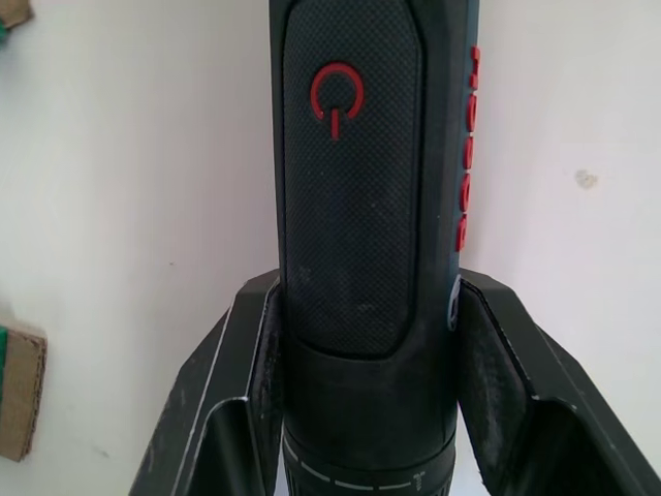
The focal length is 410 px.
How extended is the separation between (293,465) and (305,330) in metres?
0.034

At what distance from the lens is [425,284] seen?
70 mm

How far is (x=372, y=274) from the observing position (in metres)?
0.069

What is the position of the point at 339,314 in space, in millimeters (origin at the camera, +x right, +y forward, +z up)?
(2, 71, -13)

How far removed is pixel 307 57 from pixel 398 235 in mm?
32

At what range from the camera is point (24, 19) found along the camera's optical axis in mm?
110

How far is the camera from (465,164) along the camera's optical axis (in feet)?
0.223

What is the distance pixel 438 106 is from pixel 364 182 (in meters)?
0.016

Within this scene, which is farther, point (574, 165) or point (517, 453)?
point (574, 165)

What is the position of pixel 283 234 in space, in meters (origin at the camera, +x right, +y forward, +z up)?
(-0.009, 0.077, 0.002)

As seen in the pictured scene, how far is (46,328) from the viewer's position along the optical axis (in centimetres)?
13.7

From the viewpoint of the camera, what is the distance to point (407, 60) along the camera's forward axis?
60 millimetres

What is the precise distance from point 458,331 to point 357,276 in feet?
0.086

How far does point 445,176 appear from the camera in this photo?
65mm

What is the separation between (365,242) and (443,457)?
1.90 inches

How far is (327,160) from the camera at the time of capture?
0.066 meters

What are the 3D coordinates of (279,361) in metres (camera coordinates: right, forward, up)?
(-0.009, 0.076, -0.022)

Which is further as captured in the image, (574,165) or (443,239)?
(574,165)

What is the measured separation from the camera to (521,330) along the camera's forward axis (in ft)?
0.210

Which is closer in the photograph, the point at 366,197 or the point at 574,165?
the point at 366,197
